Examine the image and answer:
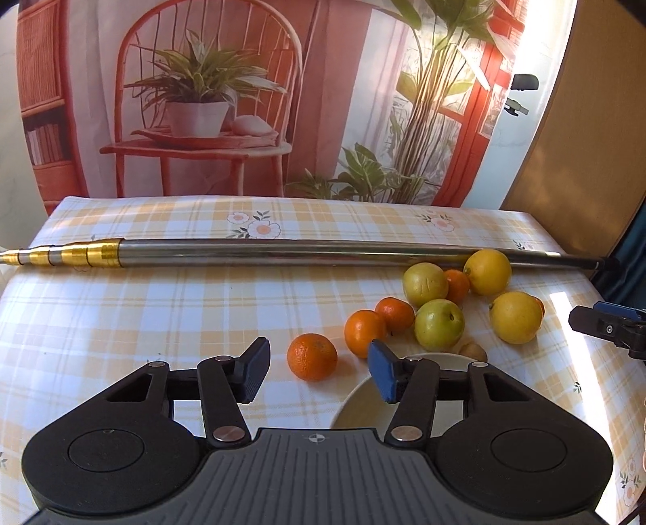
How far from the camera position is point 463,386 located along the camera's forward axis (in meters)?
0.088

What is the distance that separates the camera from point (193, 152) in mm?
606

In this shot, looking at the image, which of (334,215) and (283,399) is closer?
(283,399)

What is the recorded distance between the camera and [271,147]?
0.635 meters

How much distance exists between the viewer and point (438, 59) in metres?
0.497

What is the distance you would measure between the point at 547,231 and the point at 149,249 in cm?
77.8

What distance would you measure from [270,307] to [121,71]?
609mm

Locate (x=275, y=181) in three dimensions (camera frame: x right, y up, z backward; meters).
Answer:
(-0.101, 0.218, -0.698)

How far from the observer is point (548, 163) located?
0.498 meters

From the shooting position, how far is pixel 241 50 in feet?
1.515

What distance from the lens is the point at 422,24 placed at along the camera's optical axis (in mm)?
442

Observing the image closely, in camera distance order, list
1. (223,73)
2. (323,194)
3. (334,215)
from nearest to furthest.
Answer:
1. (334,215)
2. (223,73)
3. (323,194)

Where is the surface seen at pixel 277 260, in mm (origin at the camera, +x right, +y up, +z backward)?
(-40, 13, -295)

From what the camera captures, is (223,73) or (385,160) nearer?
(223,73)

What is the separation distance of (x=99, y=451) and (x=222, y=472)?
0.095 ft

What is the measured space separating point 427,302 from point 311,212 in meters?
0.199

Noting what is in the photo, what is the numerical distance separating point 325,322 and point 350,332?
0.037 meters

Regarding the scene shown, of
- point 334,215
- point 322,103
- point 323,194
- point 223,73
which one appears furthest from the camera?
point 323,194

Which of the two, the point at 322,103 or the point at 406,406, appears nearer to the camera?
the point at 406,406

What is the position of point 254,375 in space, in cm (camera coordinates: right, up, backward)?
(-2.3, -3.7, -10.5)

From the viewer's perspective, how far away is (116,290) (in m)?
0.246

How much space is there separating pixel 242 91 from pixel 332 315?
0.514 metres

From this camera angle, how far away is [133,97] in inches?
18.95
